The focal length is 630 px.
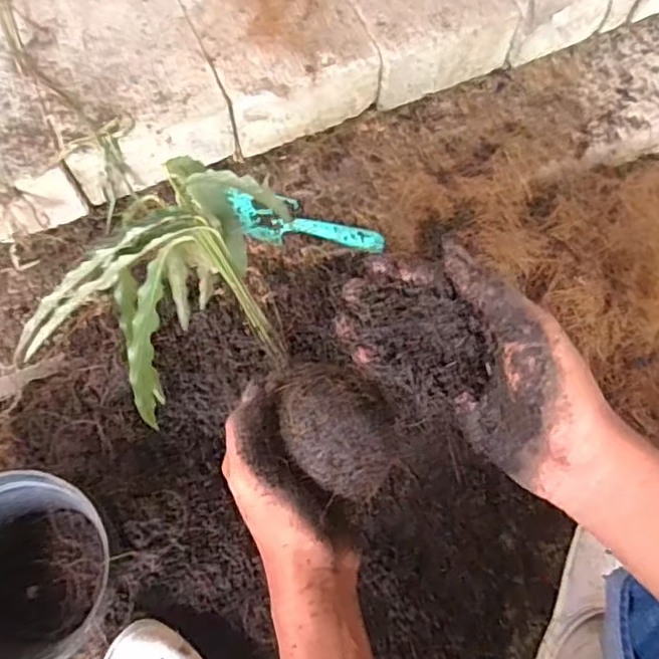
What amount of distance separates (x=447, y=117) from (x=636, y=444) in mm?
671

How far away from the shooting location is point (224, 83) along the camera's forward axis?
0.771m

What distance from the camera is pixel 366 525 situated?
0.742 meters

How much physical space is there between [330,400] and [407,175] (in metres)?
0.522

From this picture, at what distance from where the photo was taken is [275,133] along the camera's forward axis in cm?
83.0

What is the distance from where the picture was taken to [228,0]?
32.44 inches

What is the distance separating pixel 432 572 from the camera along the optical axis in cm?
73.0

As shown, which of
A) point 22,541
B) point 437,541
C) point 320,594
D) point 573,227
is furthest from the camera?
point 573,227

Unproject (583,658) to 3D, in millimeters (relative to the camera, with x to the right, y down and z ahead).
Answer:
(254, 330, 635)

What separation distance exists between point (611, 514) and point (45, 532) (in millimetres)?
570

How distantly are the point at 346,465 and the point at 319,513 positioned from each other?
3.1cm

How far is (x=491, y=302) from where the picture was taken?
320 millimetres

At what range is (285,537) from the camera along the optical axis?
35.0 centimetres

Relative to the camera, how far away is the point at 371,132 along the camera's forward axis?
87.3 centimetres

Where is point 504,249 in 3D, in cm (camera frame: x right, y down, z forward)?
(22.0, -10.0, 79.6)

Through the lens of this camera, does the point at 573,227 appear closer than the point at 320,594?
No

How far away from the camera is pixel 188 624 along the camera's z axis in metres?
0.676

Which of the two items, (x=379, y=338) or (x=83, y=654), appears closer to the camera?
(x=379, y=338)

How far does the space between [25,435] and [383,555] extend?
45.1 centimetres

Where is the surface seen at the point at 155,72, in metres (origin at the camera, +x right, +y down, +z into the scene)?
(-0.215, -0.316, 0.780)

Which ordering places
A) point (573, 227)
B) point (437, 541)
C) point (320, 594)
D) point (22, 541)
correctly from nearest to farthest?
point (320, 594)
point (22, 541)
point (437, 541)
point (573, 227)

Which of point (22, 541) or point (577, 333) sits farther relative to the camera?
point (577, 333)

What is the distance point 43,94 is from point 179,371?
1.232 ft
